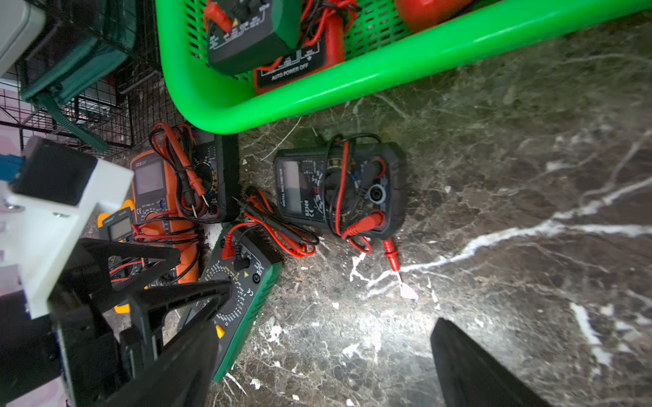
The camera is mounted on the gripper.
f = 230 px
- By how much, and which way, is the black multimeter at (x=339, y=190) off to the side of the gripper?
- 0.011 m to the right, approximately.
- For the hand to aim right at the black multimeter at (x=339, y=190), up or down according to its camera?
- Direction: up.
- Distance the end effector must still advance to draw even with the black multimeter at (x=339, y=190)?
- It's 0.092 m.
